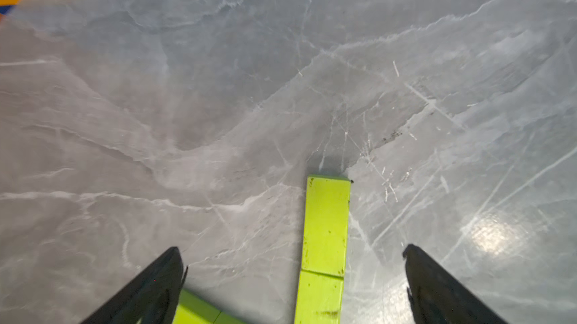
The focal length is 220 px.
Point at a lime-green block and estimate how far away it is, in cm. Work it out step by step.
Pixel: (328, 191)
Endpoints: (304, 224), (347, 227)
Apparent size = √((347 - 304)² + (227 - 224)²) = 43 px
Physical size ≈ 3.0 cm
Depth = focal length · physical size / apparent size = 220 · 3.0 / 43 = 15.3 cm
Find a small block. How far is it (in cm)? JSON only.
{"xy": [197, 314], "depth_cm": 16.9}
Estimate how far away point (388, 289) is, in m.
0.162
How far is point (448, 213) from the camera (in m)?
0.157
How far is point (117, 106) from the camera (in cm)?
21.1
